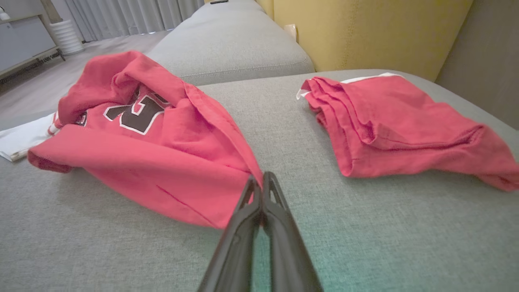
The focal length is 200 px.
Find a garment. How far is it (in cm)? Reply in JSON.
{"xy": [150, 135], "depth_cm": 18.4}
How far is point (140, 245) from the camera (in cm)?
14.1
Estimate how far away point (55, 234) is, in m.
0.149
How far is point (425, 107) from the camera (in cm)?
22.2
